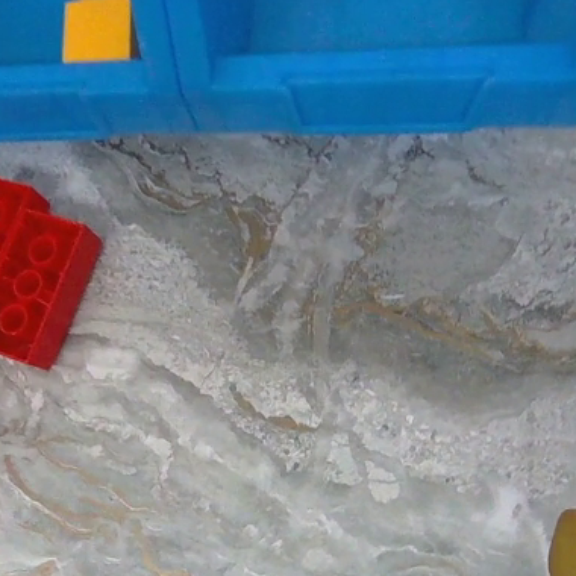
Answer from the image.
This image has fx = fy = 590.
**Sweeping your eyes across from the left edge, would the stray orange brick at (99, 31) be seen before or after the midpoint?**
Before

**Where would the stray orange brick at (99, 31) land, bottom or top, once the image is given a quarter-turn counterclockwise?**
Bottom

